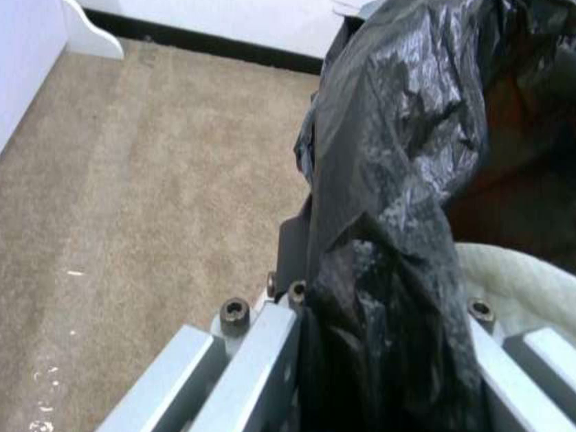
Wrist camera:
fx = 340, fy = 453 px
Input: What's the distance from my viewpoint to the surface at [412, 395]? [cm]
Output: 8.1 cm
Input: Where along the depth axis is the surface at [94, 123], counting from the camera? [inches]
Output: 29.7 in
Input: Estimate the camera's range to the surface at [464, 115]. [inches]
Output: 4.4 in
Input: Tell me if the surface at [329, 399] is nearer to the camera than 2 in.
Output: no
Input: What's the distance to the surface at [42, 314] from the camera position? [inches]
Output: 19.1 in
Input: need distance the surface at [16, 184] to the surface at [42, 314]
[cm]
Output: 23.2 cm
